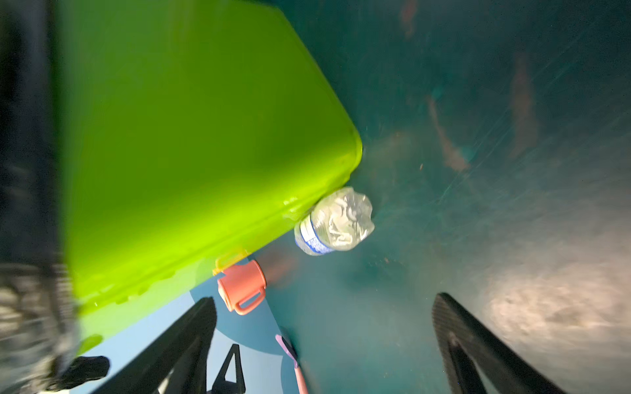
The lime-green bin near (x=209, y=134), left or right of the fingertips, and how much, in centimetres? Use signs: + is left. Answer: 7.1
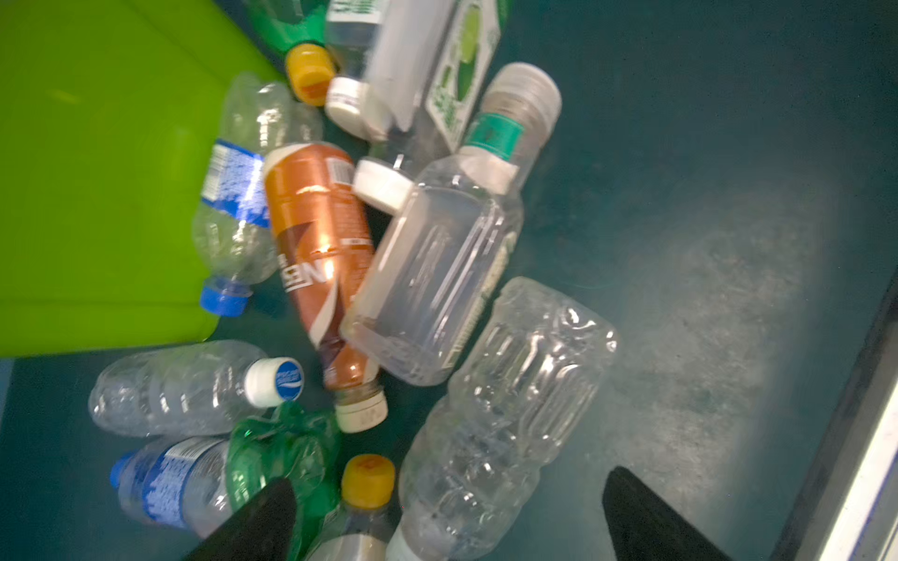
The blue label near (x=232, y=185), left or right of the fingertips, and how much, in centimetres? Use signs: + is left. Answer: 13.1
